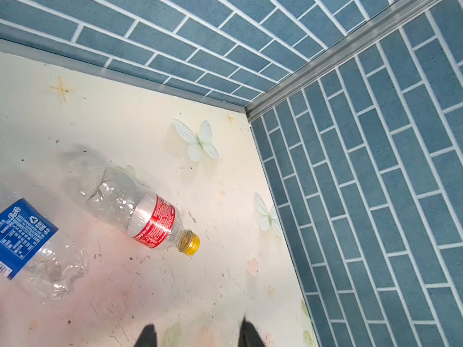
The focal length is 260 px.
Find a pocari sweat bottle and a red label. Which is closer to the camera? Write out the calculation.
Pocari sweat bottle: pixel (19, 243), depth ≈ 21.9 cm
Red label: pixel (158, 226), depth ≈ 31.9 cm
Depths: 21.9 < 31.9
Answer: pocari sweat bottle
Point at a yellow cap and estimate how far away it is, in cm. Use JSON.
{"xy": [192, 247], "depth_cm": 36.7}
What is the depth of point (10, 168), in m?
0.283
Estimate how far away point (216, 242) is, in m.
0.462
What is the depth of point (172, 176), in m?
0.439
